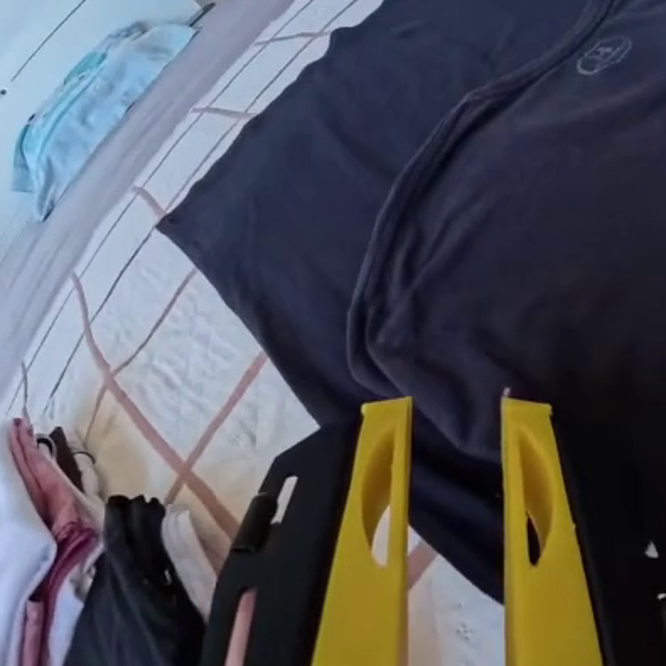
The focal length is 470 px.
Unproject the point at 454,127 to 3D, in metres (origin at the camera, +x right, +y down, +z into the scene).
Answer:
(0.085, -0.160, 0.341)

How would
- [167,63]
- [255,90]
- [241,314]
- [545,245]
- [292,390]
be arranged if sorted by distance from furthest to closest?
[167,63] > [255,90] > [241,314] > [292,390] > [545,245]

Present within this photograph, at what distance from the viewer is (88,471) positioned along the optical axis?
45.9 centimetres

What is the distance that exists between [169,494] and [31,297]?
97.7 centimetres

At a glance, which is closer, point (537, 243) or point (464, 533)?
point (464, 533)

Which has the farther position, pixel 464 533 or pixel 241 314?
pixel 241 314

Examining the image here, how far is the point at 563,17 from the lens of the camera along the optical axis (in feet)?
1.227

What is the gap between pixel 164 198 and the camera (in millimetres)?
723

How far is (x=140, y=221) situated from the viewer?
2.431 feet

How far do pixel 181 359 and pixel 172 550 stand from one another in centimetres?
22.3

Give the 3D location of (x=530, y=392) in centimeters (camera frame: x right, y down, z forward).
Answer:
(9.5, 2.7, 21.4)

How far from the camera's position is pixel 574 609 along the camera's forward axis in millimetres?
59

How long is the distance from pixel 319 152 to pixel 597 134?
28.8 cm

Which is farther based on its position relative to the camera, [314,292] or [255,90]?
[255,90]

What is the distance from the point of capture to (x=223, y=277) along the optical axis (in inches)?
18.78

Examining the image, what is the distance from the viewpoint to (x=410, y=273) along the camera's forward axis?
30.2 cm

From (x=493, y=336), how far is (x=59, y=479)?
395mm

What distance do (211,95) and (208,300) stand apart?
2.020 ft

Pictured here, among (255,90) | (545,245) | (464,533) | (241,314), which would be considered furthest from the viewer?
(255,90)

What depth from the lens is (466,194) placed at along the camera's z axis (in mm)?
309

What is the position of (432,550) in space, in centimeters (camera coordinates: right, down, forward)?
(4.8, 11.0, 21.9)

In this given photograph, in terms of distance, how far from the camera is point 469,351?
0.810 feet

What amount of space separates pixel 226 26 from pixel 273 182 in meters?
1.106
